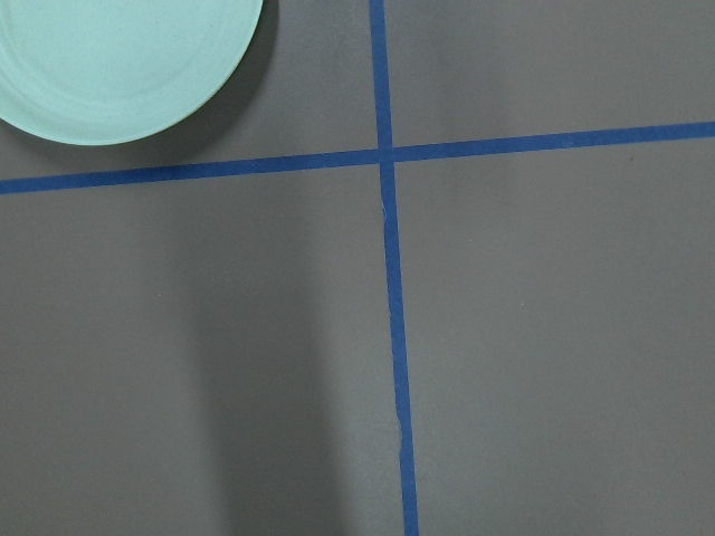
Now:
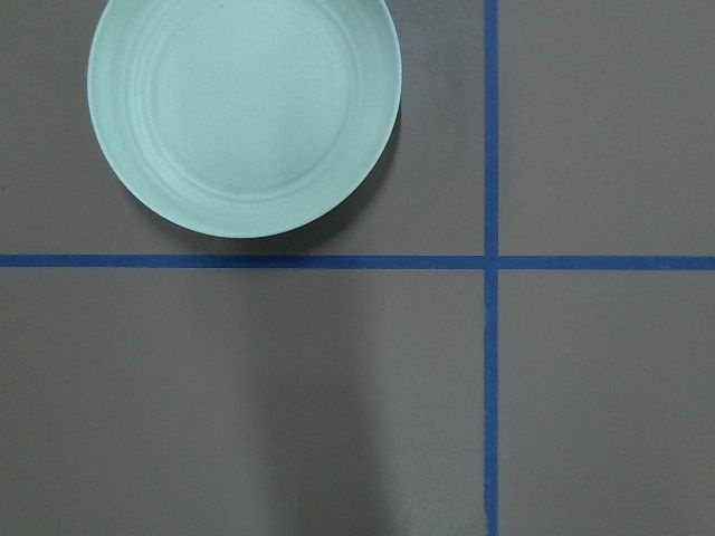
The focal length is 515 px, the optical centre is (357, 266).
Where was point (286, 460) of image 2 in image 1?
[189, 383]
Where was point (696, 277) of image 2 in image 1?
[600, 153]
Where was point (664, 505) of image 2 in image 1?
[579, 393]
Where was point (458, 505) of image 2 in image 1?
[371, 412]
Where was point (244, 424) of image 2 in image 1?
[141, 350]
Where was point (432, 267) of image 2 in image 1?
[324, 166]
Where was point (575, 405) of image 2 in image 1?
[483, 299]
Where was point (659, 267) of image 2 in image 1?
[561, 145]
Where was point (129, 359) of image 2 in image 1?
[12, 292]
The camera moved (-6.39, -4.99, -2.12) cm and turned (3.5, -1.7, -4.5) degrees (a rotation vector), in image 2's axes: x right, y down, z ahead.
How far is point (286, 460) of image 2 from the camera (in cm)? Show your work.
In image 1: (189, 383)
Lens distortion: small
Corrected for the turn = (189, 383) rotated by (-3.5, 1.7, 4.5) degrees = (193, 402)
Shift in x = 193 - 286 = -93 px
Pixels from centre = 193 - 357 = -164 px
Depth = (focal length * move right - pixels from centre * move ahead) / shift = (515 * (-6.39) - (-164) * (-2.12)) / (-93) = (-3290.85 - 347.68) / (-93) = -3638.53 / (-93) = 39.1 cm
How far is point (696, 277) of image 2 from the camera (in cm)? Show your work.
In image 1: (600, 153)
Lens distortion: small
Corrected for the turn = (600, 153) rotated by (-3.5, 1.7, 4.5) degrees = (623, 204)
Shift in x = 623 - 696 = -73 px
Pixels from centre = 623 - 357 = 266 px
Depth = (focal length * move right - pixels from centre * move ahead) / shift = (515 * (-6.39) - 266 * (-2.12)) / (-73) = (-3290.85 - (-563.92)) / (-73) = -2726.93 / (-73) = 37.4 cm
